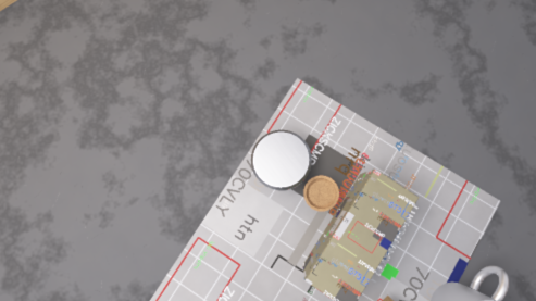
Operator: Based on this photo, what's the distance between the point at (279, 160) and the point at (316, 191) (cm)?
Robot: about 7.6cm
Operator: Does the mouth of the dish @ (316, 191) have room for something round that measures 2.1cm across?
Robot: yes
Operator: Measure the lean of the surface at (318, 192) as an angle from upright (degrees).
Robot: about 90°
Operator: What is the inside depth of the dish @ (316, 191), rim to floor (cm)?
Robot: about 0.6cm
